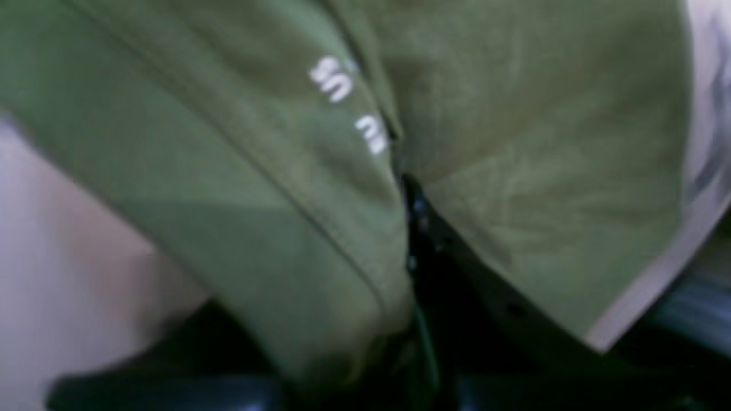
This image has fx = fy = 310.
depth reading for the point at (57, 294) (millimeters)	87
camera-to-point at (117, 277) distance (millimeters)	91
the point at (95, 265) camera distance (millimeters)	89
the point at (153, 264) camera depth (millimeters)	94
distance from camera to the point at (19, 216) (millimeters)	82
the point at (14, 178) observed depth (millimeters)	80
